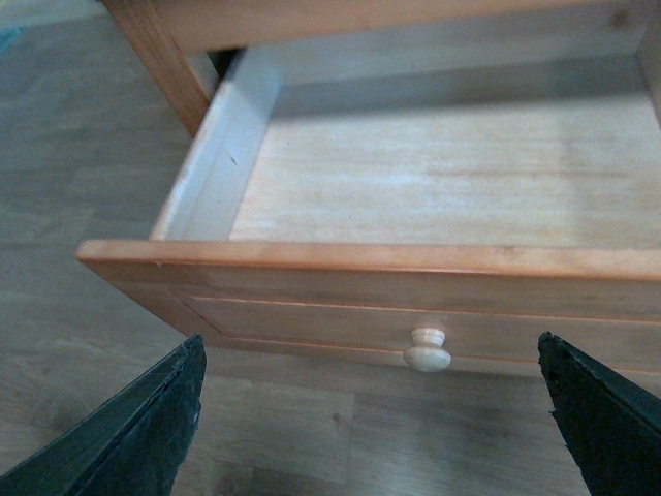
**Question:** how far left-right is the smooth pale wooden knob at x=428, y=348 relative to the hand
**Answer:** right 4.3 cm

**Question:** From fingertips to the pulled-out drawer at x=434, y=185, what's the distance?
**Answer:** roughly 25.0 cm

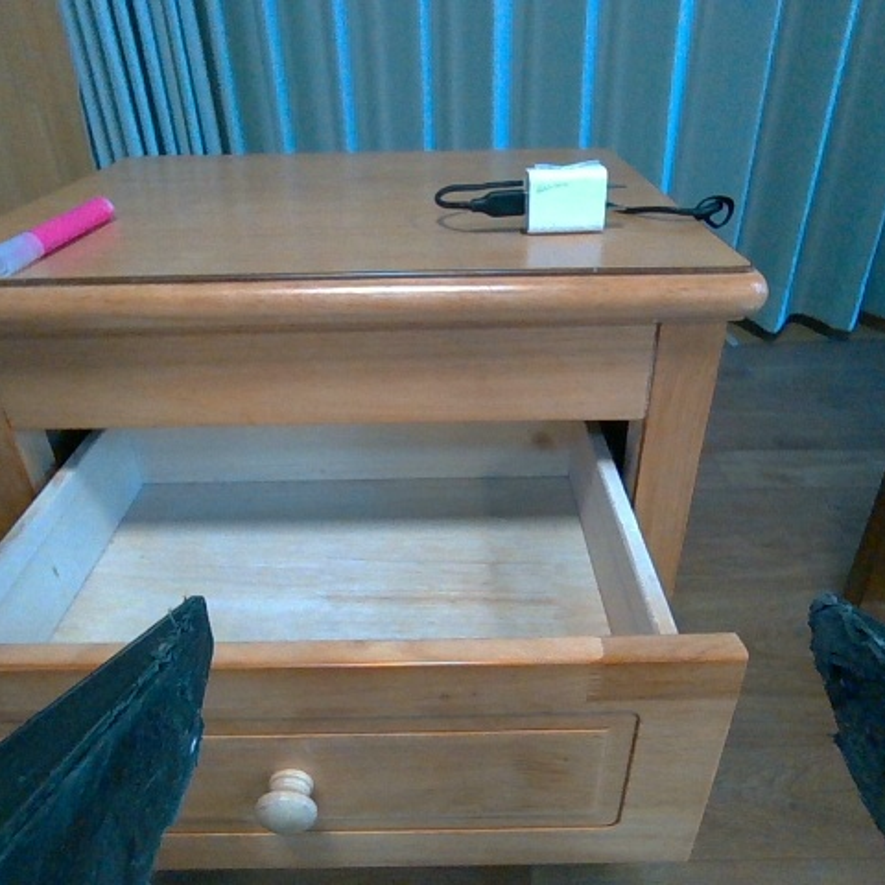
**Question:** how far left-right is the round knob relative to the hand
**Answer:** left 6.9 cm

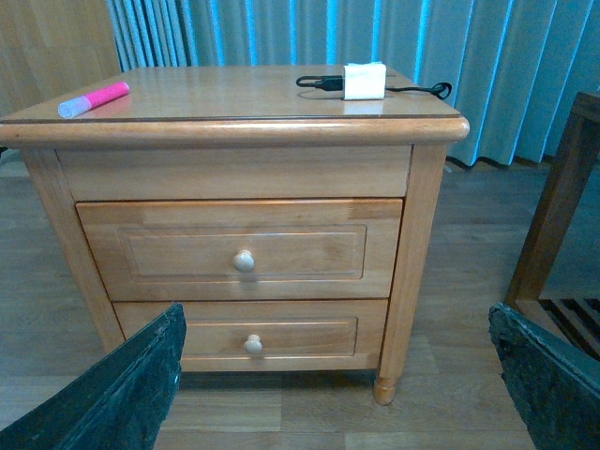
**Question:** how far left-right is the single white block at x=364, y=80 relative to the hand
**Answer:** right 6.3 cm

